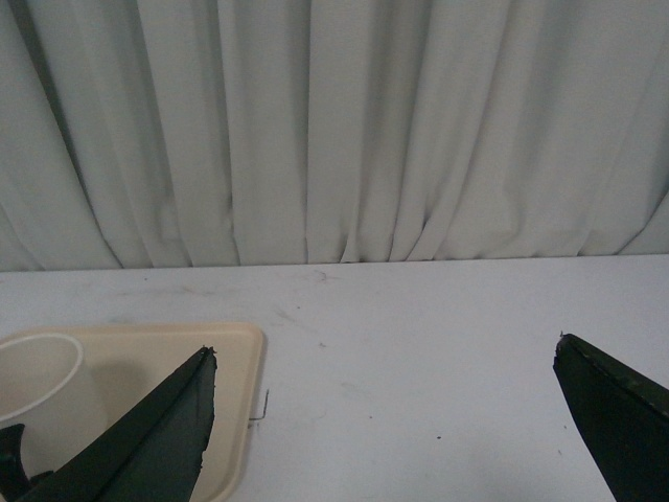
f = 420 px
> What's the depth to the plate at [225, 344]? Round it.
approx. 19in
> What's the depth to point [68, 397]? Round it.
approx. 13in
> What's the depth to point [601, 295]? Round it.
approx. 22in
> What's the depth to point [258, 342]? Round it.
approx. 19in
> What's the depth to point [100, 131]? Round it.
approx. 19in
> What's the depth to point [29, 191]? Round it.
approx. 21in
